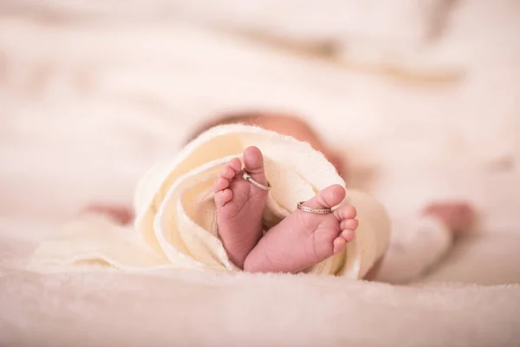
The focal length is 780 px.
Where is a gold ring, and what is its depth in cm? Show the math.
Position in the image: (314, 209)
Edges: (297, 206), (331, 212)
Span in pixels = √((331 − 297)² + (212 − 206)²) = 35 px
Physical span ≈ 2.4 cm
Distance from the camera = focal length × physical span / span in pixels = 780 × 2.4 / 35 = 53.5 cm
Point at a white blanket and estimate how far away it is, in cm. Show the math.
Position in the image: (193, 211)
Edges: (42, 242), (378, 203)
Span in pixels = √((378 − 42)² + (242 − 203)²) = 338 px
Physical span ≈ 25.6 cm
Distance from the camera = focal length × physical span / span in pixels = 780 × 25.6 / 338 = 59.1 cm
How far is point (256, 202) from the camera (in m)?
0.556
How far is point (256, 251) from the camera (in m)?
0.569
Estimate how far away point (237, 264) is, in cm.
58.4
